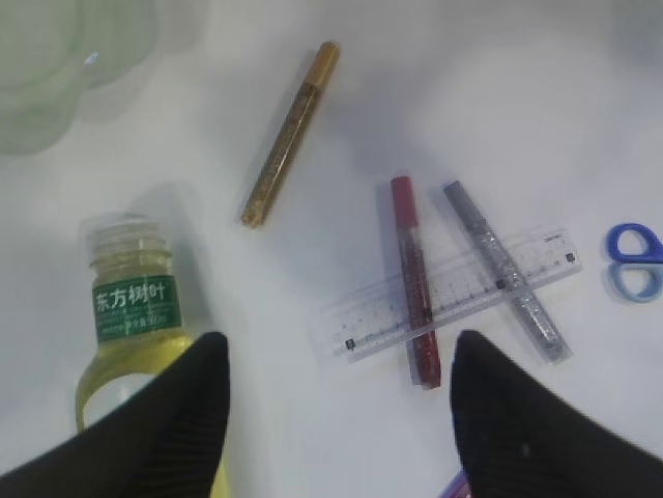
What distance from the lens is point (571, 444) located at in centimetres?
7.4

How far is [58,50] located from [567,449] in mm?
348

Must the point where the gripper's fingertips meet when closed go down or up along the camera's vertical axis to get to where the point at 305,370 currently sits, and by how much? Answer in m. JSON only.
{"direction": "down", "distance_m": 0.051}

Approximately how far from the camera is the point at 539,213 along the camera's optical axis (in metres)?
0.340

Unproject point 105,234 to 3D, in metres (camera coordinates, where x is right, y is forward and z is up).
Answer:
(-0.114, 0.259, -0.001)

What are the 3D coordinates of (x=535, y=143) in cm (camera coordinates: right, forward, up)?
(13.9, 35.0, 6.0)

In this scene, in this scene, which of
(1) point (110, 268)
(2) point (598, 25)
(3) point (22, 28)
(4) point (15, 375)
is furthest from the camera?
(2) point (598, 25)

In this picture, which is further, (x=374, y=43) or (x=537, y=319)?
(x=374, y=43)

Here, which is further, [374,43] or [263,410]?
[374,43]

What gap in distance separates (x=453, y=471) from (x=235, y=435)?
13.0cm

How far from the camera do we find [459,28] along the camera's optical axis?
0.359m

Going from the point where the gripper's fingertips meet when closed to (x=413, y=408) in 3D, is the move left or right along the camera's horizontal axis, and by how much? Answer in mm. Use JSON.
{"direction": "right", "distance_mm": 47}

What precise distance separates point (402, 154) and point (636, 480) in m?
0.285

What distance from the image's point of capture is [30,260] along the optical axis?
29.5cm

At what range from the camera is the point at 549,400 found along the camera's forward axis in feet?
0.286

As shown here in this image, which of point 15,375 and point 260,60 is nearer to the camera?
point 15,375

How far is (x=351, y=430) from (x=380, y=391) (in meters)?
0.028

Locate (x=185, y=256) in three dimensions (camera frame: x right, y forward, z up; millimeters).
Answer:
(-88, 307, -15)

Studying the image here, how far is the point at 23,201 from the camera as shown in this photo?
300mm

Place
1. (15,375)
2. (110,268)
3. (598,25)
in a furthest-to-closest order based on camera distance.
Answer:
1. (598,25)
2. (15,375)
3. (110,268)

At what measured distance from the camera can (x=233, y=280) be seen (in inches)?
12.11

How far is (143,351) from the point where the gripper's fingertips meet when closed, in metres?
0.156

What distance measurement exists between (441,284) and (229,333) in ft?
0.434

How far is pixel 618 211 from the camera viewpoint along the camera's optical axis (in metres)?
0.349

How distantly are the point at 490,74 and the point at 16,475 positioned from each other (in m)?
0.356

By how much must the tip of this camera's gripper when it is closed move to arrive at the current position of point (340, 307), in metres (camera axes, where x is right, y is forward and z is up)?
(0.003, 0.192, -0.014)

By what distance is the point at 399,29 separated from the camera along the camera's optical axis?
35.3 cm
